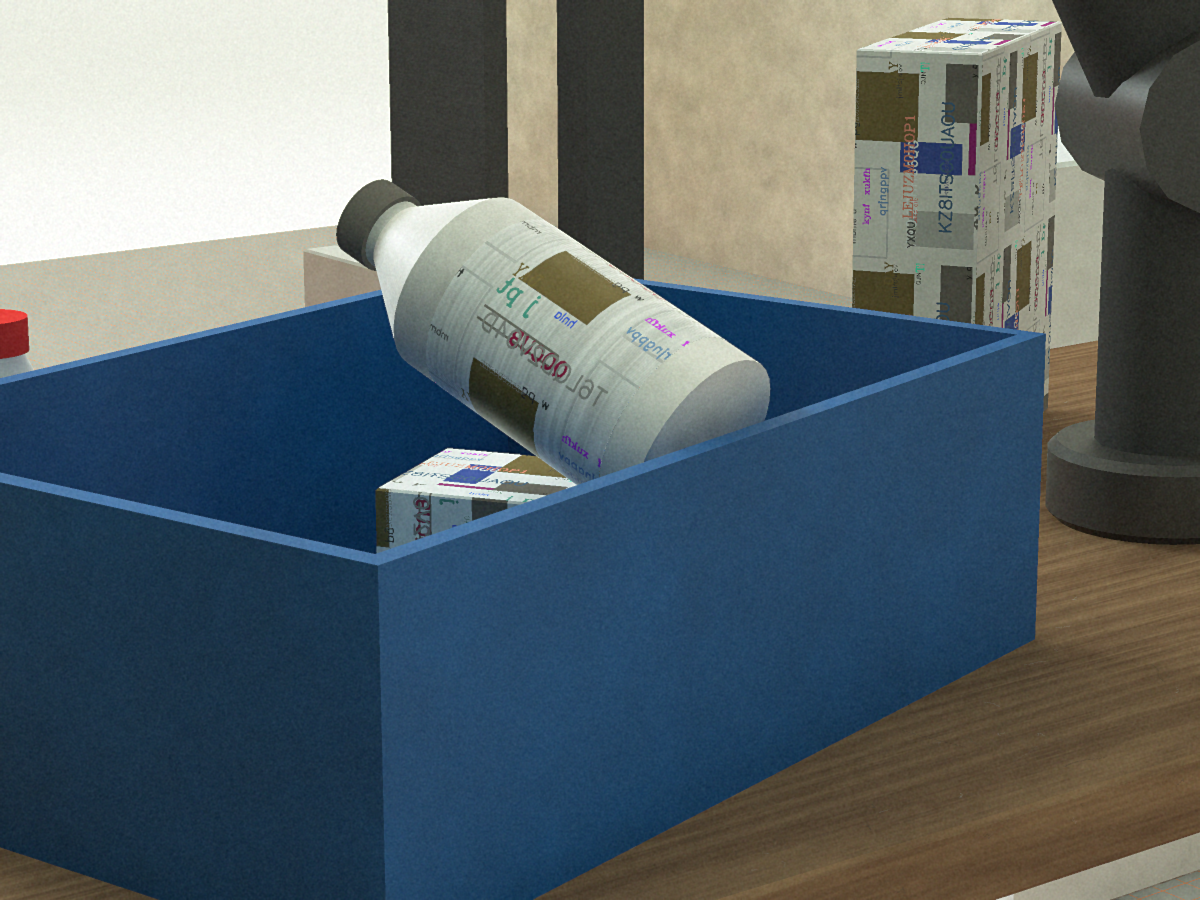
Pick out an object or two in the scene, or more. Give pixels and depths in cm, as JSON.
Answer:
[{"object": "box", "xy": [958, 173], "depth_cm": 129.4}]

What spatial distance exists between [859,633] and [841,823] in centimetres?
9.5

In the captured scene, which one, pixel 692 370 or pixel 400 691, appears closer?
pixel 400 691

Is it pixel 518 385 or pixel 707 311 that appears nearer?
pixel 518 385

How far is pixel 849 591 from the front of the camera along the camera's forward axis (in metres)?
0.977

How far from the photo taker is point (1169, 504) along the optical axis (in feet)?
3.984

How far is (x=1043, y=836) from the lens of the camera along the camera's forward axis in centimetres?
93.1

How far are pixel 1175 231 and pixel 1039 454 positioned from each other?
0.587 feet

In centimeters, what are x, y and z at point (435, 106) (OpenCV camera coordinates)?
(-21.5, -44.8, 371.3)

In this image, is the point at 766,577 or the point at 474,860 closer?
the point at 474,860

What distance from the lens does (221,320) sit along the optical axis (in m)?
5.316

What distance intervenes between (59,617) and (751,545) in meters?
0.223

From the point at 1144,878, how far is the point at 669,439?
186.8cm

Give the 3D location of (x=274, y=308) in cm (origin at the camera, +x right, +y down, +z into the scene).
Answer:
(-62.0, -27.0, 542.6)

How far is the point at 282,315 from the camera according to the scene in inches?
43.49

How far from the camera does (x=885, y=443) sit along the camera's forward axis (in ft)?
3.222

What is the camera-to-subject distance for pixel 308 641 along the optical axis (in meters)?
0.793

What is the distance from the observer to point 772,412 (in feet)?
3.737
